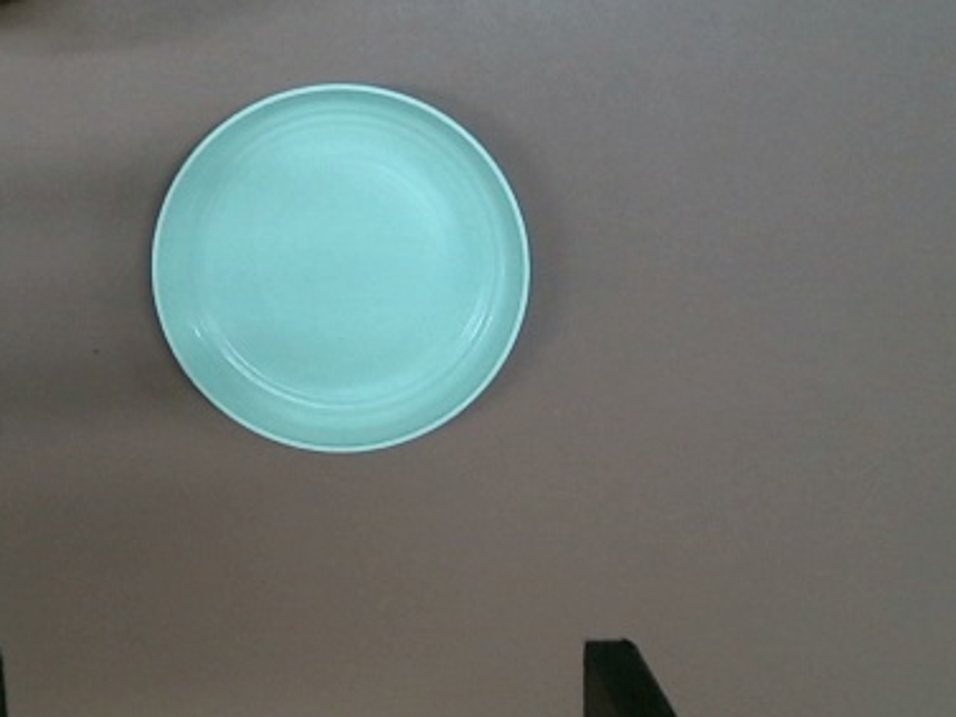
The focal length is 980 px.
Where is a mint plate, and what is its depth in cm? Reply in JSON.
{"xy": [343, 264], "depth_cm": 53.4}
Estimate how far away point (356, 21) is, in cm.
51.1
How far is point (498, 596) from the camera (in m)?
0.59
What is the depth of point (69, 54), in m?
0.51
